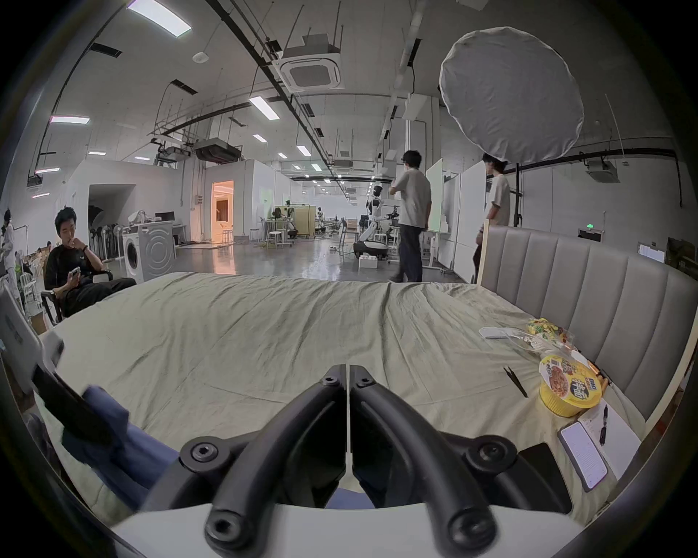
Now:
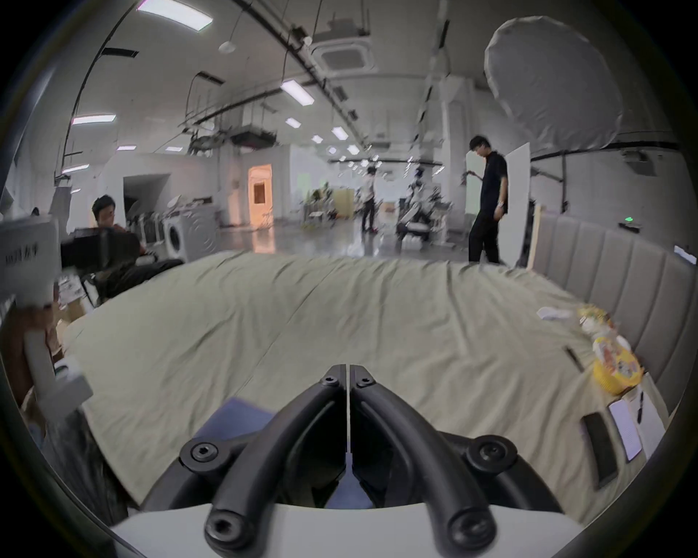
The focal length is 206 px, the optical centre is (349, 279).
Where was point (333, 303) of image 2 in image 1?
[258, 329]
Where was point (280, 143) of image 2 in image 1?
[245, 158]
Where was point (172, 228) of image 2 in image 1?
[131, 244]
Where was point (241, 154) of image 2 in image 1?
[206, 169]
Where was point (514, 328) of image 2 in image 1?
[447, 352]
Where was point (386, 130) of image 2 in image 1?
[350, 148]
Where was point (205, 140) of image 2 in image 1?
[172, 151]
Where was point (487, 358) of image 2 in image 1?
[406, 388]
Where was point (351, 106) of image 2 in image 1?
[317, 124]
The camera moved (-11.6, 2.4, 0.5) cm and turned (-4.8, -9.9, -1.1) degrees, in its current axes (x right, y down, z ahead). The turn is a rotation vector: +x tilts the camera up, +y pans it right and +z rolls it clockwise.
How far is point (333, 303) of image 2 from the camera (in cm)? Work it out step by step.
Match in image 1: (258, 329)
Lens distortion: too large to triangulate
Depth by eye ~ 57.5 cm
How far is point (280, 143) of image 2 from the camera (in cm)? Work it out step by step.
Match in image 1: (245, 158)
Lens distortion: too large to triangulate
Depth by eye ~ 637.2 cm
